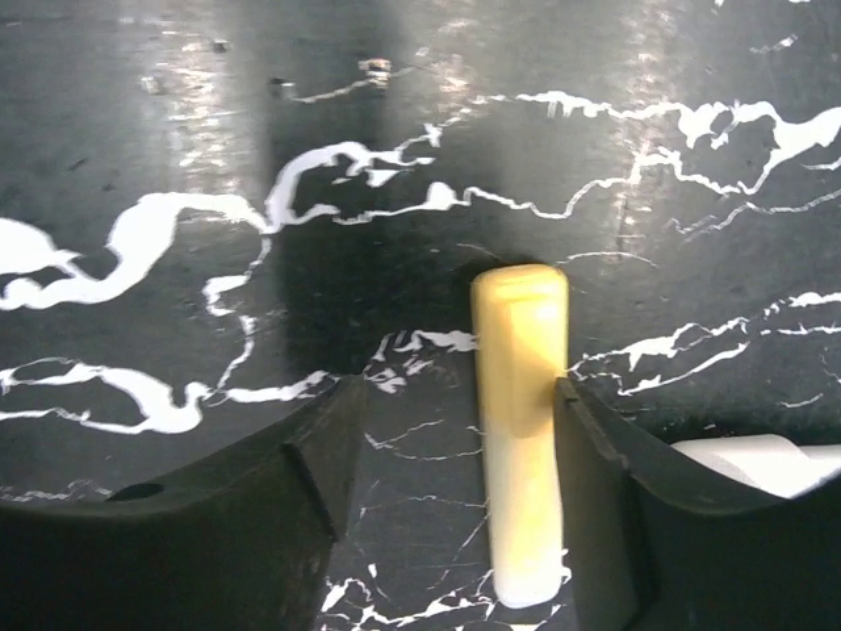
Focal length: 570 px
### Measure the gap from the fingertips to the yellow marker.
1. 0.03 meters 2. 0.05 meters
1

